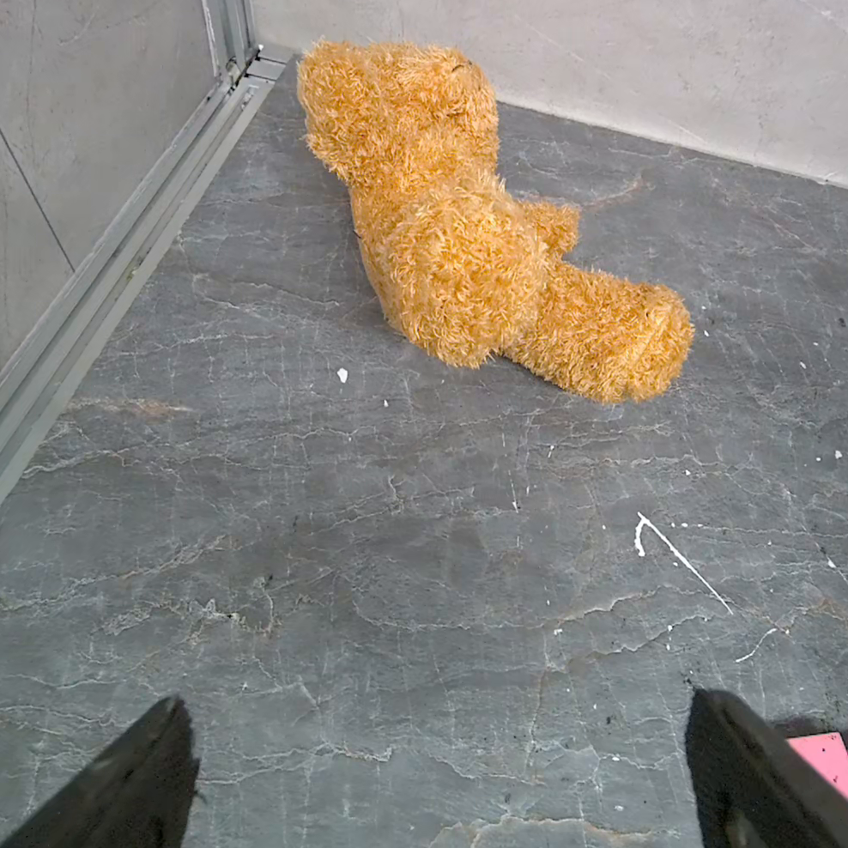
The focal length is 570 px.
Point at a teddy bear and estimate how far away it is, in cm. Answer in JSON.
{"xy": [479, 287], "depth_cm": 22.6}
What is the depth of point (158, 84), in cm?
48.3
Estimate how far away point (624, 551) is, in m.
0.327
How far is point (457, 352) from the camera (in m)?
0.243
